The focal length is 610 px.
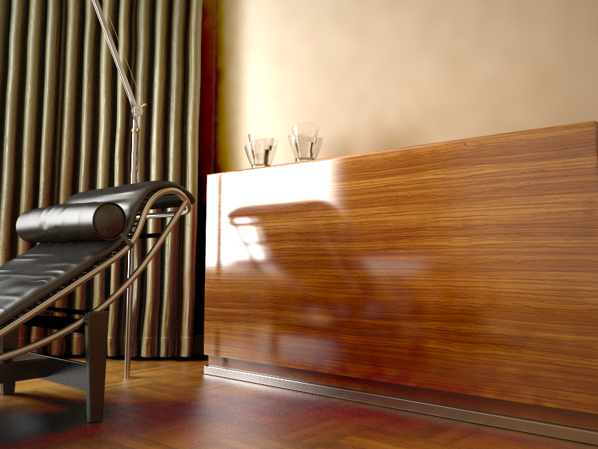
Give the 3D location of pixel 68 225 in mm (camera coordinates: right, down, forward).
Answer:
(-794, 3, 2097)

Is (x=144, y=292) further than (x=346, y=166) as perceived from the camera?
Yes

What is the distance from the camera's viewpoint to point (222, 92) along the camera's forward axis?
342cm

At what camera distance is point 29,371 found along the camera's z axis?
83.1 inches

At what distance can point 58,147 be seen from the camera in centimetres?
327

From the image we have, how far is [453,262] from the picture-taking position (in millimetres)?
1987

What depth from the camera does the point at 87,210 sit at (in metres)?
2.04

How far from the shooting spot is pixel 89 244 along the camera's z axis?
2129 millimetres

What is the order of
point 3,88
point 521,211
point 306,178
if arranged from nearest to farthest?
point 521,211 < point 306,178 < point 3,88

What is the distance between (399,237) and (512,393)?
0.60m

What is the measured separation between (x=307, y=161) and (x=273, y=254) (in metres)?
0.41

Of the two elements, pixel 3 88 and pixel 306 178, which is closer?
pixel 306 178

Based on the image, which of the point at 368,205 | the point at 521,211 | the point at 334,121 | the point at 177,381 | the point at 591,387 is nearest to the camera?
the point at 591,387

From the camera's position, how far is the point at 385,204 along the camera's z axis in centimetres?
216

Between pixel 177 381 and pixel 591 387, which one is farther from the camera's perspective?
pixel 177 381

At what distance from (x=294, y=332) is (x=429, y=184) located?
2.66 ft

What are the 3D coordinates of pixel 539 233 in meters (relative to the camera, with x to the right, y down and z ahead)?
(0.71, 0.03, 1.81)

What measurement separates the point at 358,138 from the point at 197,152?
926 mm

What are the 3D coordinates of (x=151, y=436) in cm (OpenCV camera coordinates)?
(-42, 61, 179)

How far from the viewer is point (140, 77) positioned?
323 cm

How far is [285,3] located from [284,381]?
1.91 meters

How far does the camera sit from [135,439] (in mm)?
1762

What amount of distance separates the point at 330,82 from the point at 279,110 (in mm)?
349
